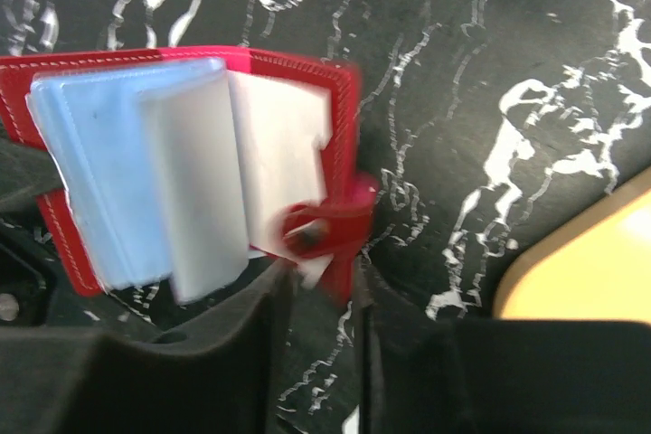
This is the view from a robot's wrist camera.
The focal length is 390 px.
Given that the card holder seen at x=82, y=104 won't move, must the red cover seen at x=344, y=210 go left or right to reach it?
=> Left
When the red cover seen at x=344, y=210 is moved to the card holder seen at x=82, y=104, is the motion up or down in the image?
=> Up
